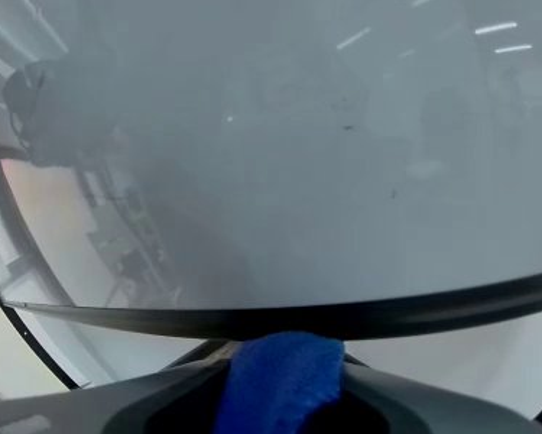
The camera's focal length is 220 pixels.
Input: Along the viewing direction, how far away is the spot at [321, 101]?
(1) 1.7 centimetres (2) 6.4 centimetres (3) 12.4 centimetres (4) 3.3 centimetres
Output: (2)
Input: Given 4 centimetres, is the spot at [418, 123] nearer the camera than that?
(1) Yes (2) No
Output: (2)
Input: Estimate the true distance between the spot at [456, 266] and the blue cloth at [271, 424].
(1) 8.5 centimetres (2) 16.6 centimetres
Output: (1)
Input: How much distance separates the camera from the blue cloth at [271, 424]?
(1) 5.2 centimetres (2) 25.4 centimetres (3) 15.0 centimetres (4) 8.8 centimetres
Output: (1)
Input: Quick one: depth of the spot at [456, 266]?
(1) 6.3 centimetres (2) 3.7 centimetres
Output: (1)
